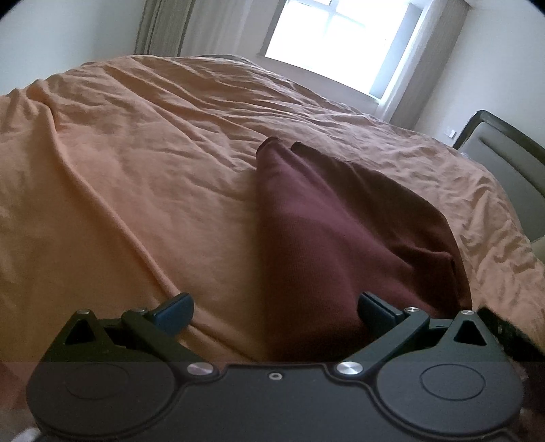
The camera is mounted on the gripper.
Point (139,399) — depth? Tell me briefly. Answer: 4 centimetres from the camera.
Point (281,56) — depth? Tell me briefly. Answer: 241 centimetres from the camera.
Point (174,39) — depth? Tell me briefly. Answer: 184 centimetres from the camera.
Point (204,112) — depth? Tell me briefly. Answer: 39 centimetres from the camera.
